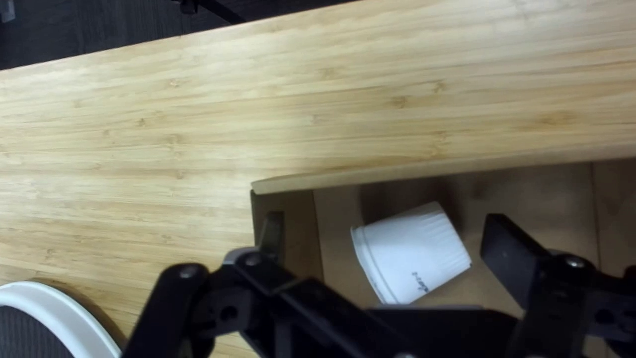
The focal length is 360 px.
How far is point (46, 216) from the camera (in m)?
0.335
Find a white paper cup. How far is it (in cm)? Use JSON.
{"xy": [412, 256], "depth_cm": 16.9}
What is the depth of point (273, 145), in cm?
23.9
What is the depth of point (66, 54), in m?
1.490
